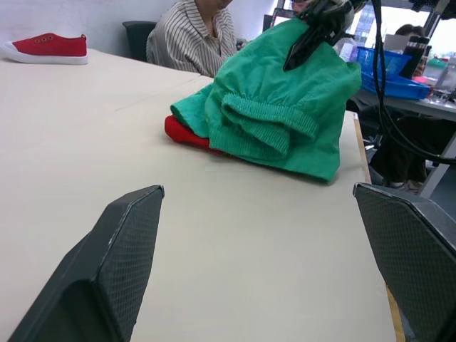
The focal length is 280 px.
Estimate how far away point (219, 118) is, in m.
0.378
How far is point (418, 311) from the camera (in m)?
0.068
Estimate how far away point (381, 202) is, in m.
0.084
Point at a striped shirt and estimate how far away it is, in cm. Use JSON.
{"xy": [191, 36], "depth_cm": 95.3}
